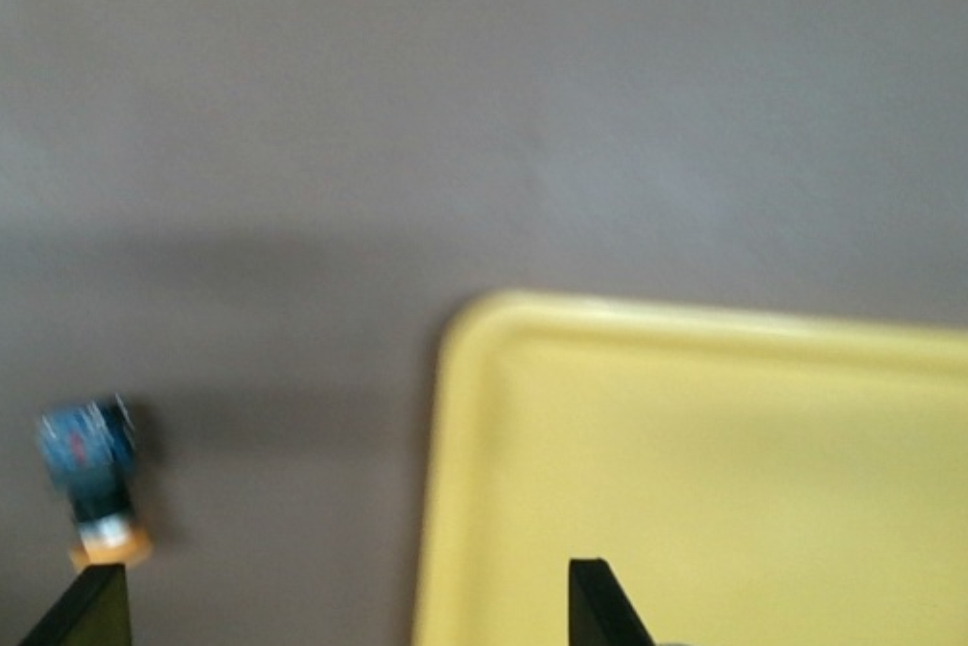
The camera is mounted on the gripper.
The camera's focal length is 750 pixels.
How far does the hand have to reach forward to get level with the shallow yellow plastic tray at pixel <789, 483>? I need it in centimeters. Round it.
21 centimeters

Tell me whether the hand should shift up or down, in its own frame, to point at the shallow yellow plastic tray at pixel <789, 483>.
down

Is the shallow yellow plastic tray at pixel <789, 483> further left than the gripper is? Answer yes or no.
no

